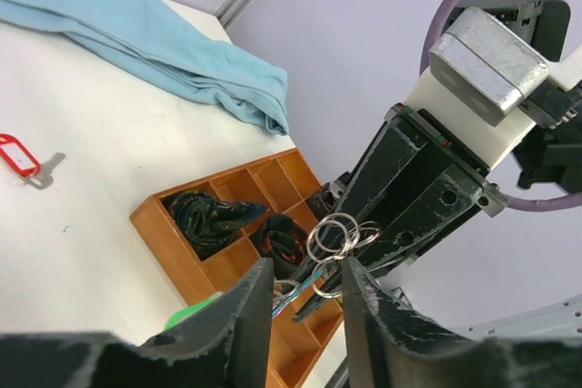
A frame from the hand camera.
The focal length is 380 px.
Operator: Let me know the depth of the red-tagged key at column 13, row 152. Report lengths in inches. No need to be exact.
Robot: about 14 inches
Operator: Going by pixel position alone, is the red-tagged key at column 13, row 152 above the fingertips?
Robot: yes
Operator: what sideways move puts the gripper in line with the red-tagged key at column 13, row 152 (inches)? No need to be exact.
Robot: left 11 inches
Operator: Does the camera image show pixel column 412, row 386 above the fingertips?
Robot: no
